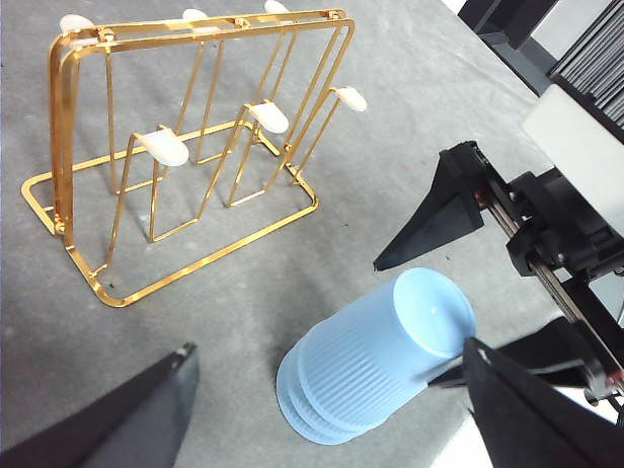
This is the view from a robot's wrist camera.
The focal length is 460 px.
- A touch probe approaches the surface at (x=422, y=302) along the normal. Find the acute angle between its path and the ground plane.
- 80 degrees
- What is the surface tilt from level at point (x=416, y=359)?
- 78 degrees
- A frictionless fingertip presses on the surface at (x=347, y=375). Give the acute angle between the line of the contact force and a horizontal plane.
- 8 degrees
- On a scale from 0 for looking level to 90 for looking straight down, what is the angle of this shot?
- 48 degrees
